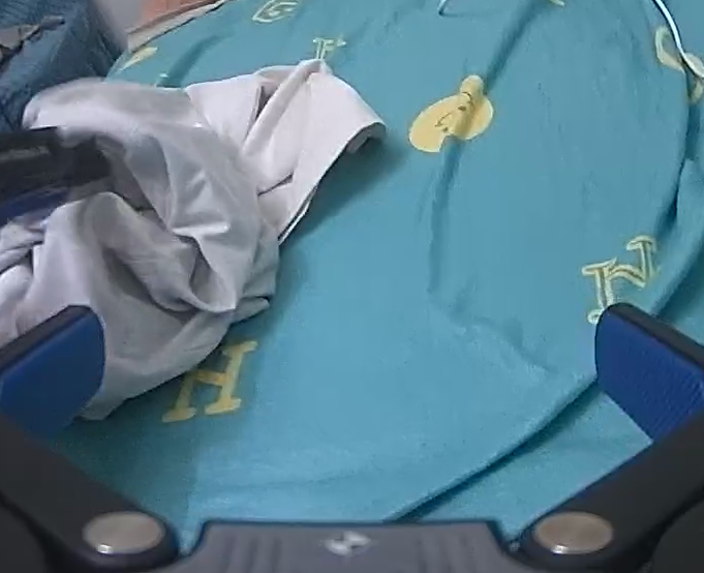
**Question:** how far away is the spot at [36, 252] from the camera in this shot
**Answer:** 41.2 centimeters.

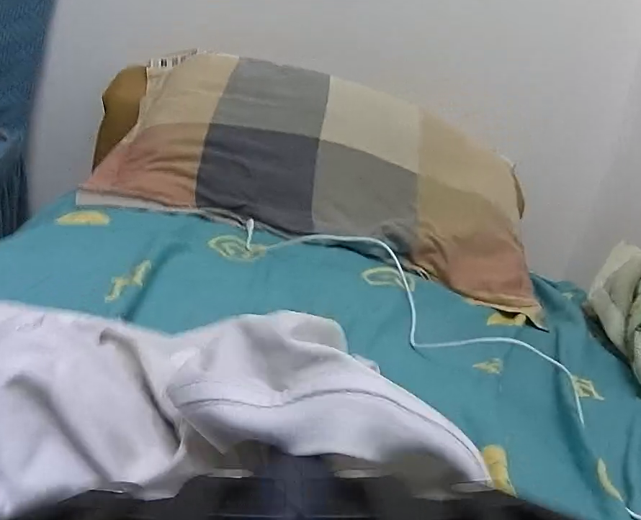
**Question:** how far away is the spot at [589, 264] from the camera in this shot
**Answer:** 125.4 centimeters.

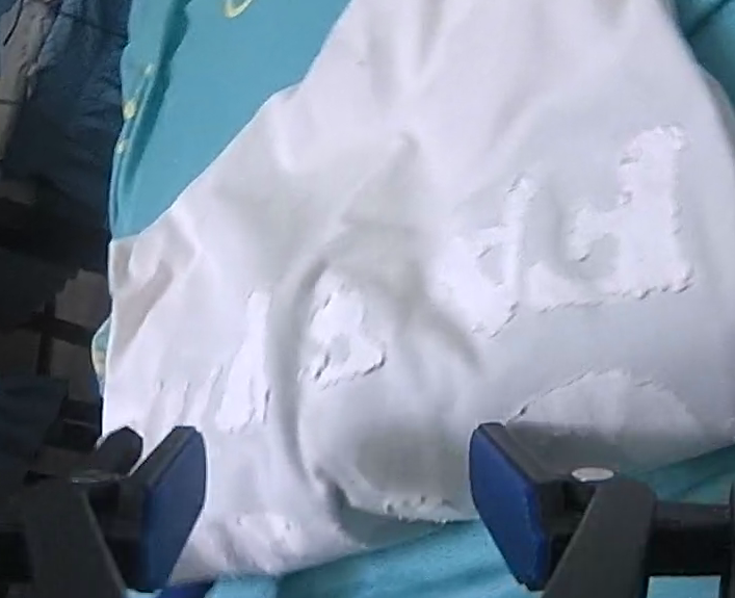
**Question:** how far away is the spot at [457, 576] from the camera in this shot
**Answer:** 22.3 centimeters.

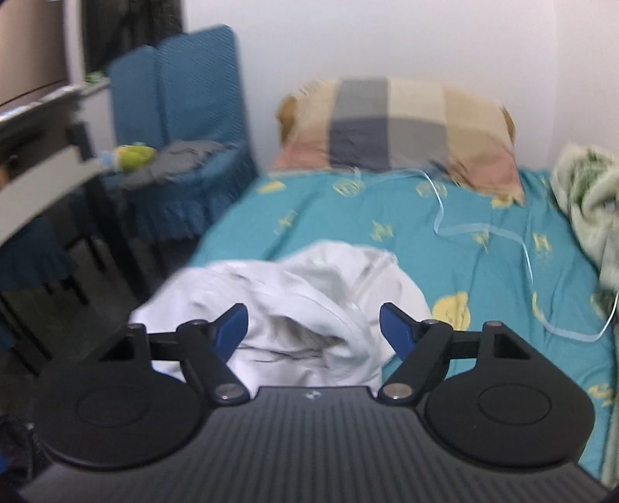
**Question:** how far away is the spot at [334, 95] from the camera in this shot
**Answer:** 83.3 centimeters.

